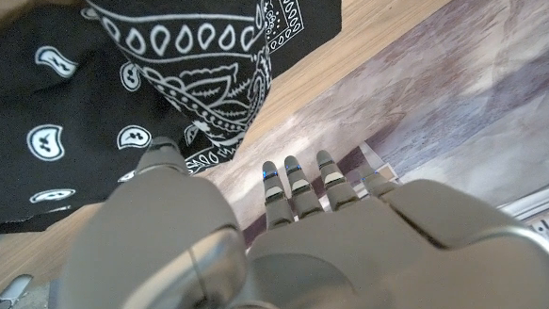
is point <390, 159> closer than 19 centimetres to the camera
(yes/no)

no

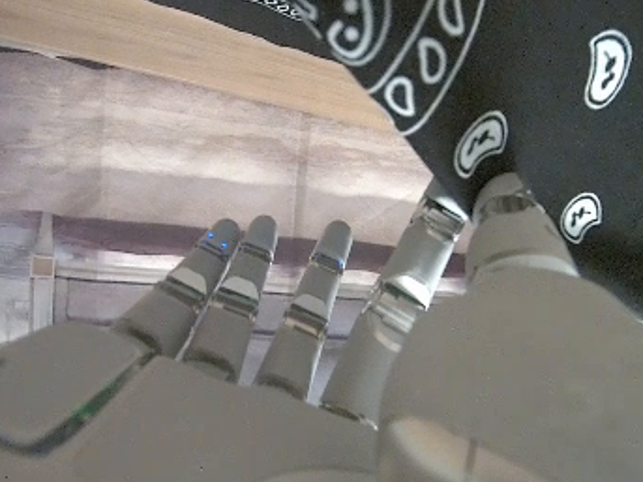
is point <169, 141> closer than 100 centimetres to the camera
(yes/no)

yes

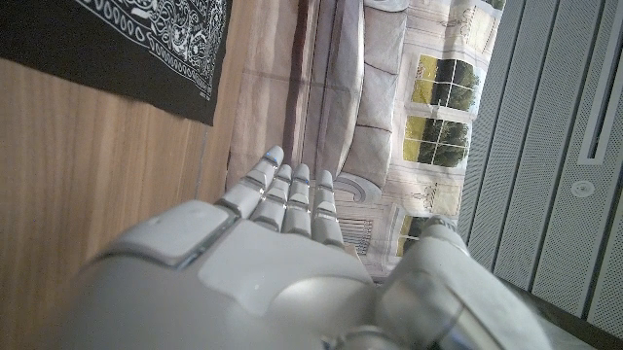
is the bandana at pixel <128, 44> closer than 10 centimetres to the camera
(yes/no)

no

